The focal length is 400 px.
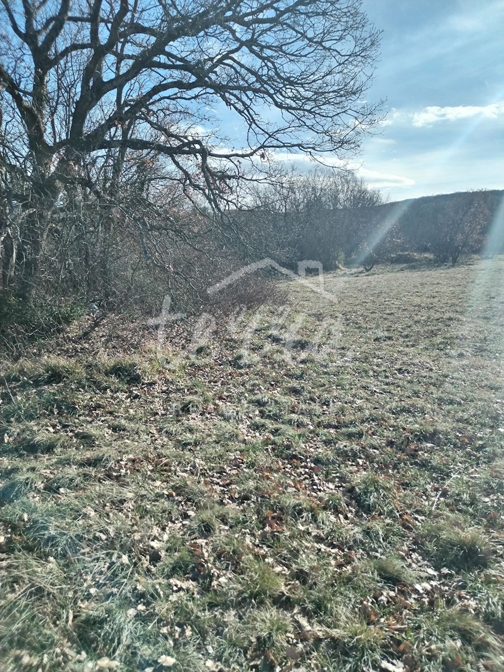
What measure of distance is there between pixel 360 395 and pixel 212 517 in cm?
360

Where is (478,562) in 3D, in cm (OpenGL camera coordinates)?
(180, -180, -316)

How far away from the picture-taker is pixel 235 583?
2.86 m

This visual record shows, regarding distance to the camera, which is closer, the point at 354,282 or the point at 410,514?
the point at 410,514

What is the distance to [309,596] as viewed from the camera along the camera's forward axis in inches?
111

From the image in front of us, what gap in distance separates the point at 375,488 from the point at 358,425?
4.70 ft

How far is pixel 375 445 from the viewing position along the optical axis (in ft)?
15.9

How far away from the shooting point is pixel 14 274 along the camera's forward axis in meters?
6.78

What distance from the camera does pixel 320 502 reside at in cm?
380

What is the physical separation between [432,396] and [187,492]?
427cm

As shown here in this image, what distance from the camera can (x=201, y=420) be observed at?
17.4 feet

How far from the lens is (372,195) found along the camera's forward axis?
4272 centimetres

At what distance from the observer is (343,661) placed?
2420mm

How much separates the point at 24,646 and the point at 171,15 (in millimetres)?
8704

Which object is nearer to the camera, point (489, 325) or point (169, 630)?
point (169, 630)

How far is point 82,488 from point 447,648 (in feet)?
10.0

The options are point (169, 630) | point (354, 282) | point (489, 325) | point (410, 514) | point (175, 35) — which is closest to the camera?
point (169, 630)

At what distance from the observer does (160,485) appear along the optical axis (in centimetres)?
383

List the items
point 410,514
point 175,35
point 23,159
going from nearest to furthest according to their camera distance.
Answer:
point 410,514 → point 23,159 → point 175,35

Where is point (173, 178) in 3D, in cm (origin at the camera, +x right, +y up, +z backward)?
(-150, 302, -762)

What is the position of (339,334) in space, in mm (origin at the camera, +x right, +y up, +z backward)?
(2221, 35, -10094)

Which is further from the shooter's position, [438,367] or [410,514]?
[438,367]

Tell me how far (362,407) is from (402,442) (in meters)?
1.00
